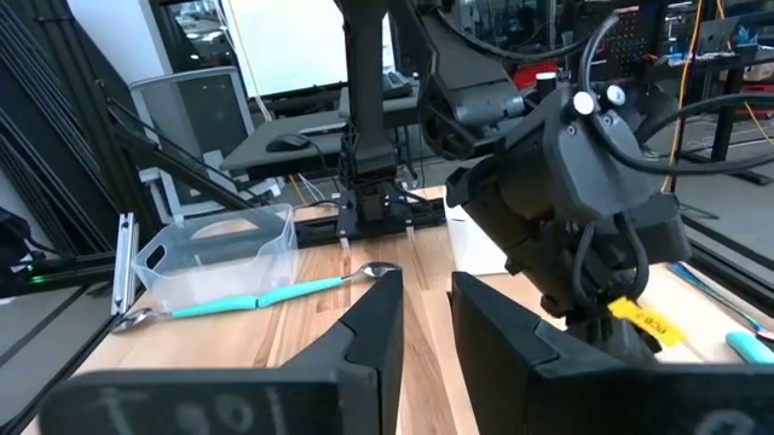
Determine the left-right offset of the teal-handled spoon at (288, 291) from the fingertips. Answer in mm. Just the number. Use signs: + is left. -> 151
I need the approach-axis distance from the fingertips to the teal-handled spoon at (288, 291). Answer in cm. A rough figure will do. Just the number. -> 35
